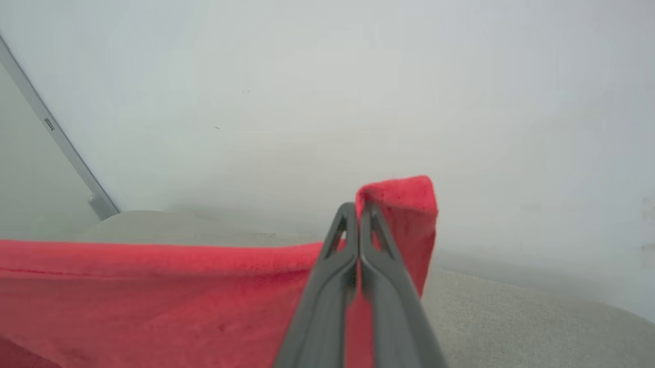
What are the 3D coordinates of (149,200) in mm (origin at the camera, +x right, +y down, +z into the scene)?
(-557, 53, 1017)

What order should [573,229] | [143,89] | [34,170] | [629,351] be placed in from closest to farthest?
[629,351], [573,229], [143,89], [34,170]

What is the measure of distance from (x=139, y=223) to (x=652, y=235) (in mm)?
1016

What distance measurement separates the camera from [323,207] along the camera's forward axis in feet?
2.350

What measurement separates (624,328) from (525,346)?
0.162 meters

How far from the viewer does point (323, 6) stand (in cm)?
47.6

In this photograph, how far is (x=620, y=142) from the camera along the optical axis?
403 millimetres

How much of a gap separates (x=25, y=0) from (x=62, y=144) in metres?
0.406

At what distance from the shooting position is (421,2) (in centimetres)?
41.9

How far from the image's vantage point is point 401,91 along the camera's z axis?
1.631 ft

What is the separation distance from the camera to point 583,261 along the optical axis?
528 millimetres

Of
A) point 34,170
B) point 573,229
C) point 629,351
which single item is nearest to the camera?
point 629,351

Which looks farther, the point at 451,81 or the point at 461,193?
the point at 461,193

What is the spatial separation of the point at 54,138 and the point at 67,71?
0.858 ft

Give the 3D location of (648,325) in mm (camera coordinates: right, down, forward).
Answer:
(475, 210, 394)

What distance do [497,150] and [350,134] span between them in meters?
0.255

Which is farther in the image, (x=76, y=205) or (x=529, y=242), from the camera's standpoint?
(x=76, y=205)

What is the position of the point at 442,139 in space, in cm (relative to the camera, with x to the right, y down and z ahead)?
(19.3, -7.6, 51.2)

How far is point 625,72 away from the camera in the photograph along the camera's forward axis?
1.177 feet

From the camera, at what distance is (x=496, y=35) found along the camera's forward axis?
40.2cm

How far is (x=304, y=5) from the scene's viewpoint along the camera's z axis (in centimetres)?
48.7

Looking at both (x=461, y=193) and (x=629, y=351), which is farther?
(x=461, y=193)

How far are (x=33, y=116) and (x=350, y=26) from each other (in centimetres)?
95.1
